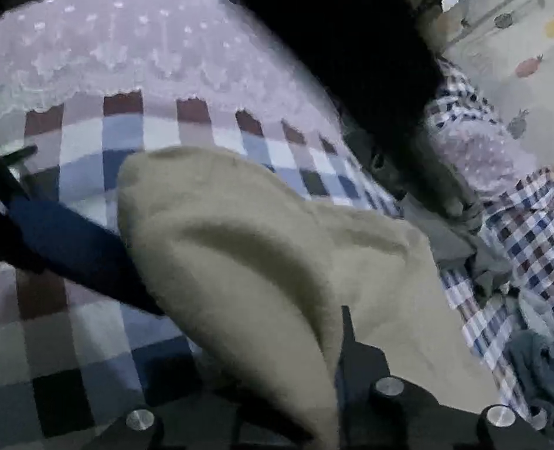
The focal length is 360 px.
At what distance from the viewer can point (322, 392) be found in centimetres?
7.6

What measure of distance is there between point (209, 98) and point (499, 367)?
17.83 inches

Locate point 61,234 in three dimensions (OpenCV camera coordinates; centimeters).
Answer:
(-5.8, 0.3, 8.4)

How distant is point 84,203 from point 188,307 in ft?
0.337

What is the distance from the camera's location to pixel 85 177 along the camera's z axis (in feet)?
0.506

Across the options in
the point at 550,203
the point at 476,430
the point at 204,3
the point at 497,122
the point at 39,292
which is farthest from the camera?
the point at 497,122

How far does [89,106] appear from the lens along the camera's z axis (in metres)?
0.173

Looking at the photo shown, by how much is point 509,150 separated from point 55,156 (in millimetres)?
934

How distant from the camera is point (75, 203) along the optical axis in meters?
0.147

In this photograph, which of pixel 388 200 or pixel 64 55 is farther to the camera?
pixel 388 200

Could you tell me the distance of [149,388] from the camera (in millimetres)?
121

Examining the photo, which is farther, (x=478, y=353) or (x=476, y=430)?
(x=478, y=353)

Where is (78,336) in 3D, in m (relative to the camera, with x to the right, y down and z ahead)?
(-0.079, 0.043, 0.122)

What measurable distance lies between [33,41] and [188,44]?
0.397ft

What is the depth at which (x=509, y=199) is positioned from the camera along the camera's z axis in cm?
72.6

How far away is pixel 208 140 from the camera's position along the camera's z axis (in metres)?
0.212

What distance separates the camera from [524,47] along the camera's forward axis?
1.073 m

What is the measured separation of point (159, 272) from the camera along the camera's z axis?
78 mm

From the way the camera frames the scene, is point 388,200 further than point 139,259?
Yes

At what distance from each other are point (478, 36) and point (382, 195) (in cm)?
132.1

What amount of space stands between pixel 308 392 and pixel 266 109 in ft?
0.785

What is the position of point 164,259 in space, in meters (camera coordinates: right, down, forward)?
(-0.025, 0.008, 0.078)

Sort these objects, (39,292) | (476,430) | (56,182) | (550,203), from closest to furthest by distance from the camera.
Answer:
(476,430)
(39,292)
(56,182)
(550,203)
